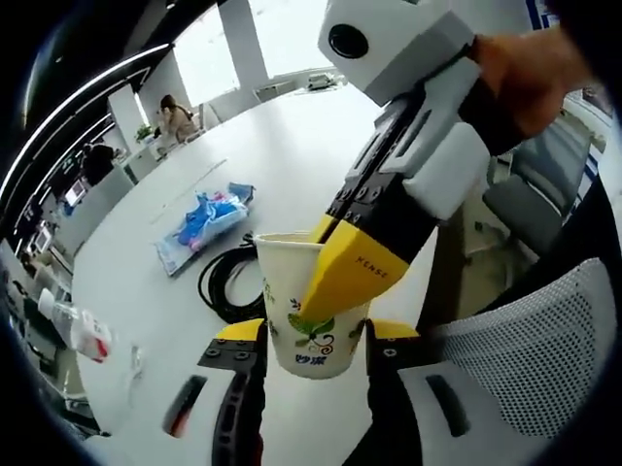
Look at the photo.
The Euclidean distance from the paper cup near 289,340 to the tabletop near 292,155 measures 435 millimetres.
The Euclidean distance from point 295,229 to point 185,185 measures 423 millimetres.
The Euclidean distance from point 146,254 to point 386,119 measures 464 millimetres.
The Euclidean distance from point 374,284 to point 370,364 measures 38 millimetres.
